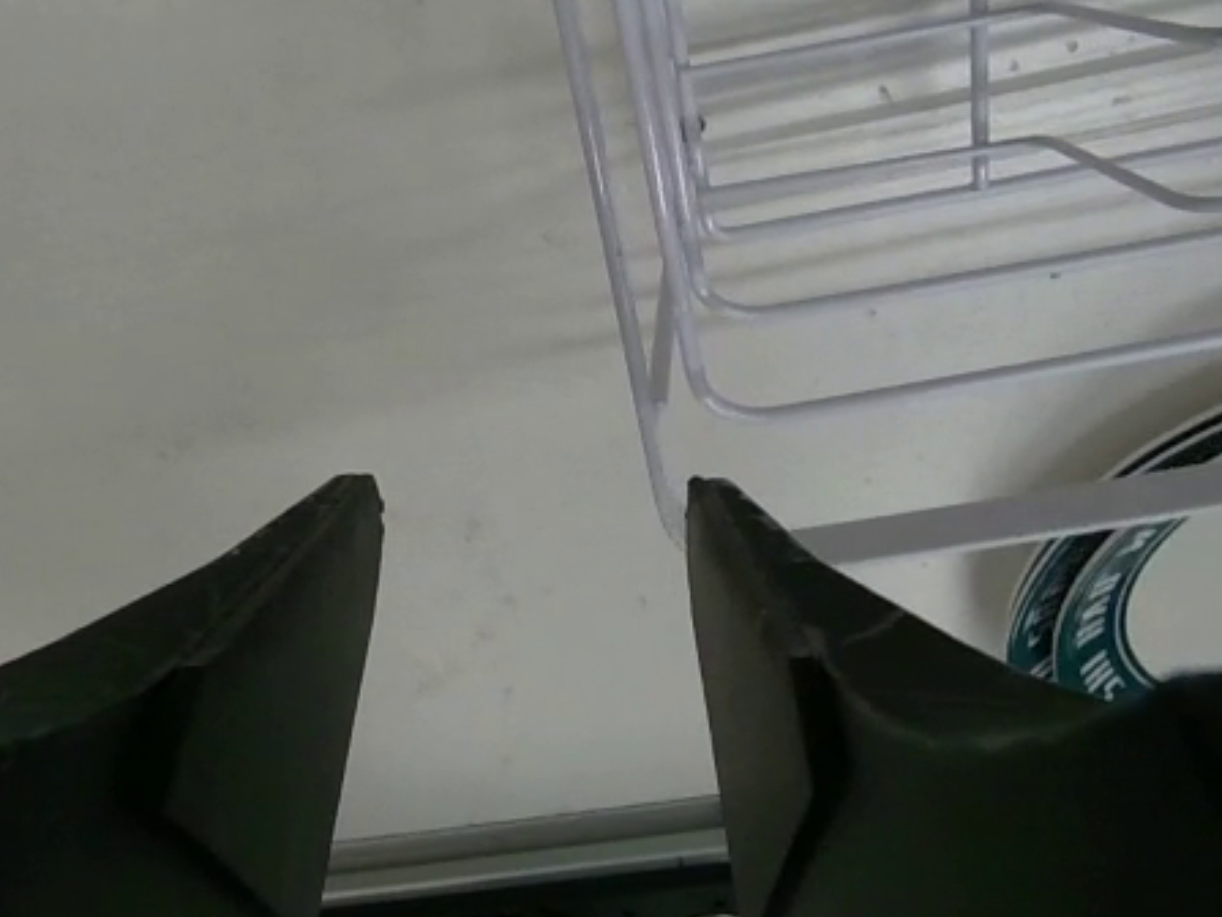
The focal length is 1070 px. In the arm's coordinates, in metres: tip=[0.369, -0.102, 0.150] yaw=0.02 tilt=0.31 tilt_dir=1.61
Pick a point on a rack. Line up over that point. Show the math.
Rack: at (1187, 181)
Going straight down, the gripper lands at: (546, 143)
Offset right in the image ≈ 0.162 m
Offset up in the image ≈ -0.011 m
Image right, in the arm's axes = (cos(yaw), sin(yaw)) = (cos(0.02), sin(0.02)) = (1.000, 0.020)
Image up, in the arm's axes = (-sin(yaw), cos(yaw)) = (-0.020, 1.000)
Move = offset right × image right + offset up × image up = 0.162 × (1.000, 0.020) + (-0.011) × (-0.020, 1.000) = (0.162, -0.008) m
Target = tip + move = (0.369, -0.102) + (0.162, -0.008) = (0.531, -0.110) m
Distance to move = √(0.162² + (-0.008)²) = 0.162 m
Lined up already (within 0.02 m)? 0.162 ≥ 0.02, so no
